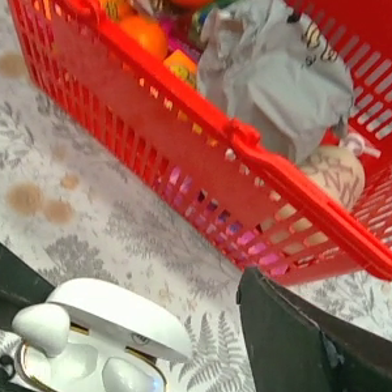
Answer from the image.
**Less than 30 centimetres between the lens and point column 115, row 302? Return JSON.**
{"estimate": true}

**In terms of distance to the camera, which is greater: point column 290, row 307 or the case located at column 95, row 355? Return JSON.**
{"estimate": "case located at column 95, row 355"}

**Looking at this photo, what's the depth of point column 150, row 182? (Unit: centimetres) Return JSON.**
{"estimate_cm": 56.8}

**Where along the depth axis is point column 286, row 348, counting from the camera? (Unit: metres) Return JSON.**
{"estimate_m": 0.113}

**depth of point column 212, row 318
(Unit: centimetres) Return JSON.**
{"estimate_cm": 55.7}

